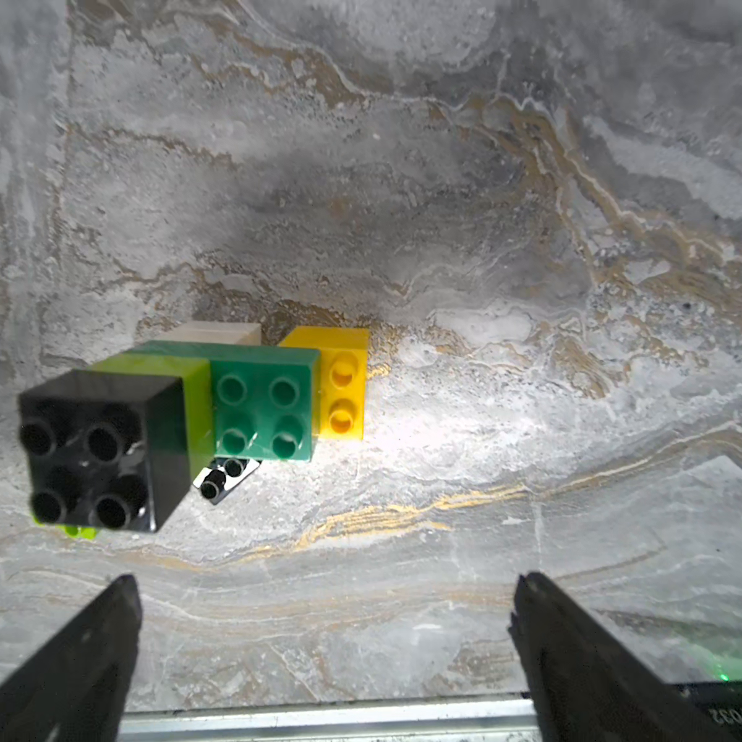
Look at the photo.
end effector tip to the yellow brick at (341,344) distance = 8.2 cm
